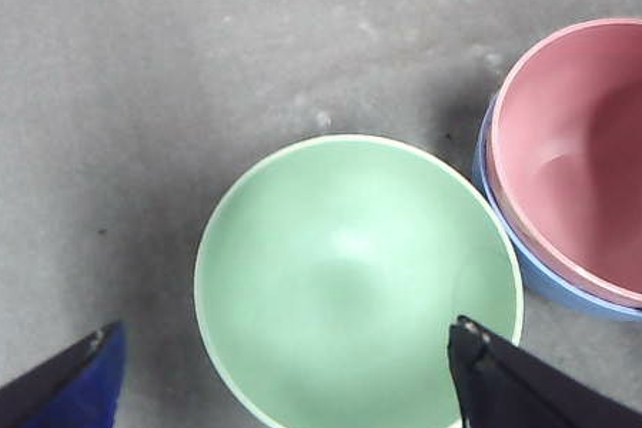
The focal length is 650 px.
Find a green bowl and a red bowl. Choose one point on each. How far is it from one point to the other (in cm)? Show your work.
Green bowl: pixel (357, 296), depth ≈ 36.2 cm
Red bowl: pixel (607, 159), depth ≈ 39.3 cm
Gap in the image plane ≈ 17.3 cm
Depth gap = 39.3 - 36.2 = 3.1 cm
Distance = sqrt(gap in the image plane^2 + depth gap^2) = sqrt(17.3^2 + 3.1^2) = 17.6 cm
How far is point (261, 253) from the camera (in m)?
0.35
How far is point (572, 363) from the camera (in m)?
0.36
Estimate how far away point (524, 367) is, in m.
0.11
